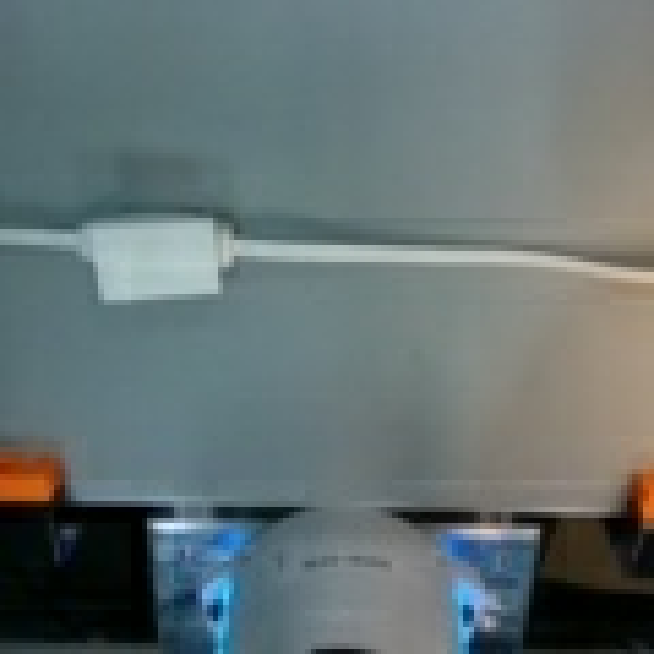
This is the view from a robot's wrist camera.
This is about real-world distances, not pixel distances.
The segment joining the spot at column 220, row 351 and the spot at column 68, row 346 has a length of 6.4 cm.
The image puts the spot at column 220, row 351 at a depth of 35.0 cm.
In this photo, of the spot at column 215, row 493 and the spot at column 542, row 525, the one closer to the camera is the spot at column 215, row 493.
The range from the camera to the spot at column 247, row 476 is 38.0 cm.
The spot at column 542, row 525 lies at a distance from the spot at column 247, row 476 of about 23.6 cm.
